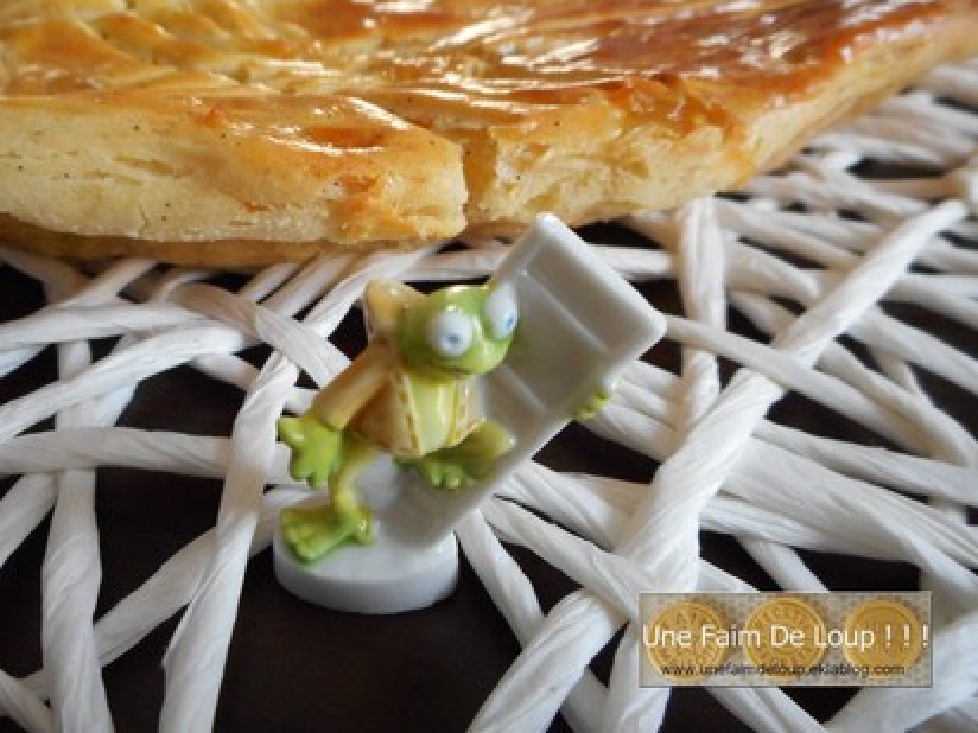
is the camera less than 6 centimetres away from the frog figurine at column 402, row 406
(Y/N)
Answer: N.
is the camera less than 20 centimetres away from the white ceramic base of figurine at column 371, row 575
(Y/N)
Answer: Y.
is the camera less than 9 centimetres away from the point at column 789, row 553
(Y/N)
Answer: N.
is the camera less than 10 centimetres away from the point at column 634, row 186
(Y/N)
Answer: N.
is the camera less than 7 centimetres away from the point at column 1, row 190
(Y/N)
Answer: N.
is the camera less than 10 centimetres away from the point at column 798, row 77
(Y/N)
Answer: N.
